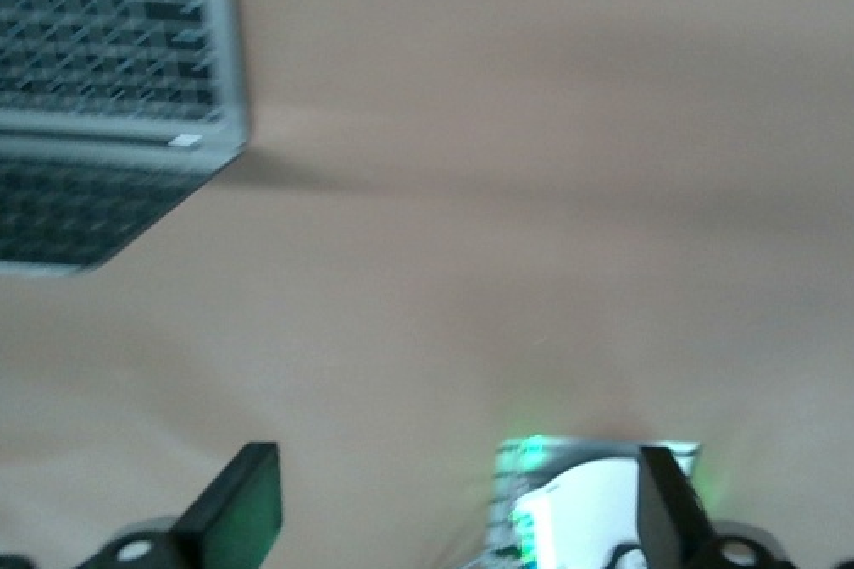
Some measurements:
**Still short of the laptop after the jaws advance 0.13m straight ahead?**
Yep

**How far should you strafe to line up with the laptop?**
0.256m left

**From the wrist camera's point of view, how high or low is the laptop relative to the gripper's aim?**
0.108m up

